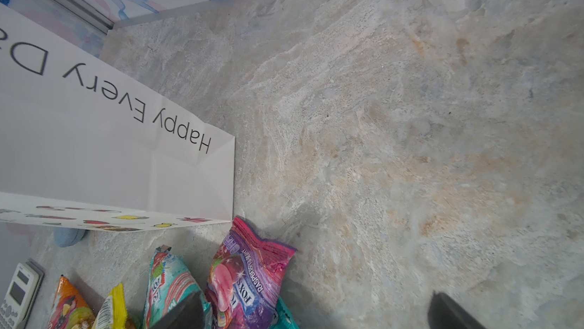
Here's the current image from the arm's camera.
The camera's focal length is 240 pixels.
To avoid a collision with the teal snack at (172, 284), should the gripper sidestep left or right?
right
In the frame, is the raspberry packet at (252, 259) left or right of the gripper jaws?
left
